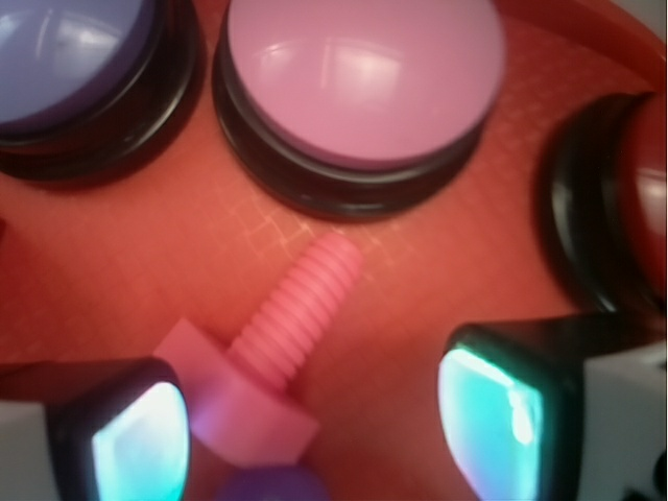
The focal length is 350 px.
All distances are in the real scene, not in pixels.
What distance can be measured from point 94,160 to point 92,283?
0.125ft

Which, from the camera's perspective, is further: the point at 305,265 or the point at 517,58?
the point at 517,58

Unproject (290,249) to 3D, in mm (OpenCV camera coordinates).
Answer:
(-8, -2, 109)

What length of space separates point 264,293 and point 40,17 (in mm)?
95

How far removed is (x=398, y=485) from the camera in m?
0.10

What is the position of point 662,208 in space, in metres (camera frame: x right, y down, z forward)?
(0.094, -0.013, 0.083)

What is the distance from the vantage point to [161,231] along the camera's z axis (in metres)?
0.11

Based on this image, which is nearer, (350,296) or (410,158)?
(410,158)

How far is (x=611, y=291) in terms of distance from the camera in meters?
0.10

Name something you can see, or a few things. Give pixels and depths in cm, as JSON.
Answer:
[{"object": "ridged pink peg", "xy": [305, 309], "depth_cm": 8.8}, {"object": "pink button", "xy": [360, 77], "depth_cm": 8.0}, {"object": "pink block", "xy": [245, 402], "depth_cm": 8.1}]

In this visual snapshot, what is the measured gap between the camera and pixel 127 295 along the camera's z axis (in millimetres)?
106

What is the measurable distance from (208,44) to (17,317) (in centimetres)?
11.0

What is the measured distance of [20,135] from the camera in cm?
8.2

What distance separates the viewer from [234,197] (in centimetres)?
11.0

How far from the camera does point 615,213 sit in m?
0.09

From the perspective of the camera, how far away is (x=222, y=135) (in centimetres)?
11.1

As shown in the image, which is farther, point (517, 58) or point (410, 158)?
point (517, 58)

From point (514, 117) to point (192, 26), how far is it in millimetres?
112
